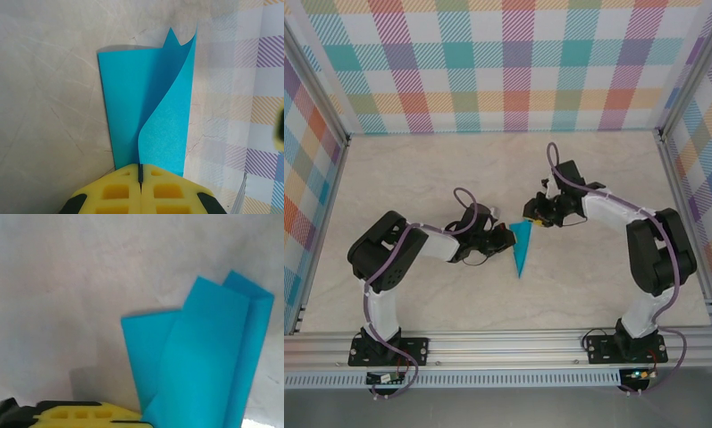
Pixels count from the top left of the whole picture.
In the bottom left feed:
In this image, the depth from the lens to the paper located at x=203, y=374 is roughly 13.3 cm.
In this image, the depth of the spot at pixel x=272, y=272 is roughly 11.8 cm.
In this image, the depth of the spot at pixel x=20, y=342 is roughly 23.2 cm.
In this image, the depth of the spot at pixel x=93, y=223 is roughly 16.0 cm.
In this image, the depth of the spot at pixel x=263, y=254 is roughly 11.8 cm.
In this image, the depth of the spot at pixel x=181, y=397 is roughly 14.0 cm.
